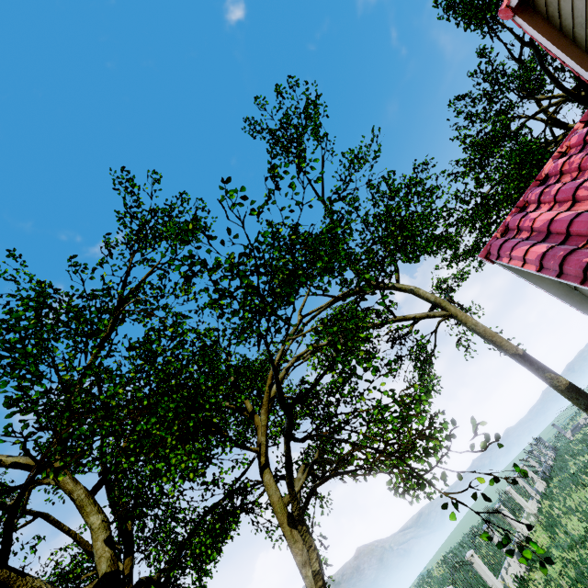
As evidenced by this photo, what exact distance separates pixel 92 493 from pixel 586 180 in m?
13.2

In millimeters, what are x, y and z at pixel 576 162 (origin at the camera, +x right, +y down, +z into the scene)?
(4707, -2197, 4898)

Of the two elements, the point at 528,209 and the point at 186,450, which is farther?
the point at 186,450

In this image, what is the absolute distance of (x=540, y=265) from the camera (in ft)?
14.9

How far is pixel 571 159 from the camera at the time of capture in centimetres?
509

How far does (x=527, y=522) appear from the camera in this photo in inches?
734

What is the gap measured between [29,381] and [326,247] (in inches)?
251

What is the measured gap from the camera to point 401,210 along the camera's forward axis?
62.6 feet

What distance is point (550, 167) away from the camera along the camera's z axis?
18.2 ft

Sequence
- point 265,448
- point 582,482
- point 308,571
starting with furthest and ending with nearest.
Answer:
1. point 582,482
2. point 265,448
3. point 308,571

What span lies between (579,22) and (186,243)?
965 centimetres

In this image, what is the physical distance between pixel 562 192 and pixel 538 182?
1022 millimetres

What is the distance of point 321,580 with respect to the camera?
7812 mm

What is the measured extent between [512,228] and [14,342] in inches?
387

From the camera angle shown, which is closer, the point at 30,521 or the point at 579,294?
the point at 579,294

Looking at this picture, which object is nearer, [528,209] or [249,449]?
[528,209]

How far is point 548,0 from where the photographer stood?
20.9 feet

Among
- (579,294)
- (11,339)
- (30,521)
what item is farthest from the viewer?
(30,521)

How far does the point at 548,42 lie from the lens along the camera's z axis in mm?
6965

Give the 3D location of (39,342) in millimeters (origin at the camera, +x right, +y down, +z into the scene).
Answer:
(-8600, 1633, 9953)

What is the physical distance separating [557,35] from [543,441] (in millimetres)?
41631

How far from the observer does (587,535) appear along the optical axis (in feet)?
42.9

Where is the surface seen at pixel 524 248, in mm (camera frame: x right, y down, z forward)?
(3883, -767, 4961)
